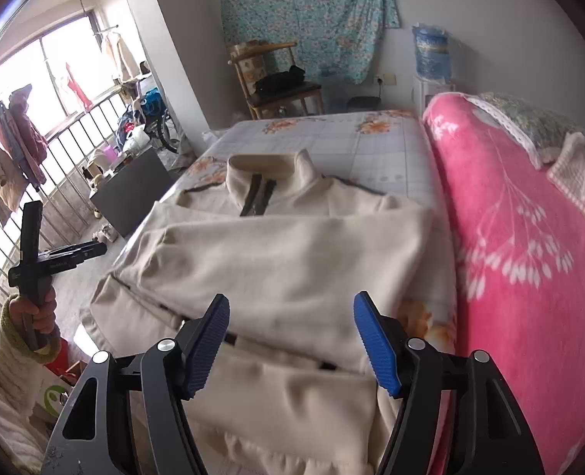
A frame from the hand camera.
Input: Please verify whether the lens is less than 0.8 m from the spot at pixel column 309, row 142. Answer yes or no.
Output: yes
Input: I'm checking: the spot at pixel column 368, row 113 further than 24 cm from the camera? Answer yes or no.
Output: yes
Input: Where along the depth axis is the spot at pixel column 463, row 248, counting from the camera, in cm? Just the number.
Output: 23.9
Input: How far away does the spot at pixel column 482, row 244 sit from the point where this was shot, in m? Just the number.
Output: 0.212
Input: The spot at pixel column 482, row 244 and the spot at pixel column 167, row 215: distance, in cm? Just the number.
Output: 51.0
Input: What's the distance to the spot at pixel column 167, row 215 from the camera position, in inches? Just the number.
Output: 16.3
